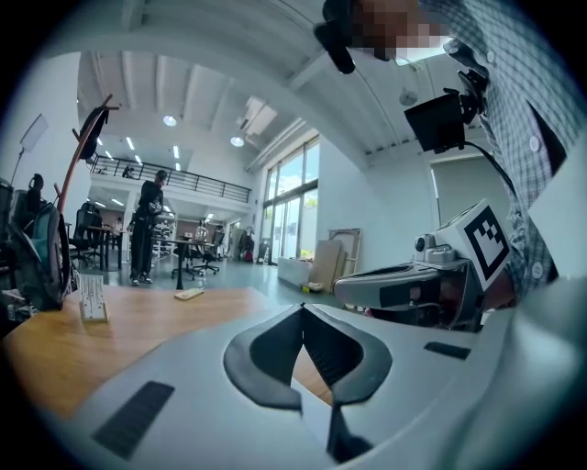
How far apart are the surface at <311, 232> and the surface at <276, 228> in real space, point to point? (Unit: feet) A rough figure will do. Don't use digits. five feet
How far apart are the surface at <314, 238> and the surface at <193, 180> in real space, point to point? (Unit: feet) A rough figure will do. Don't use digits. sixteen feet
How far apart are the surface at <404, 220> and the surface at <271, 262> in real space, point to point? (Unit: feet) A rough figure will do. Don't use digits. thirteen feet
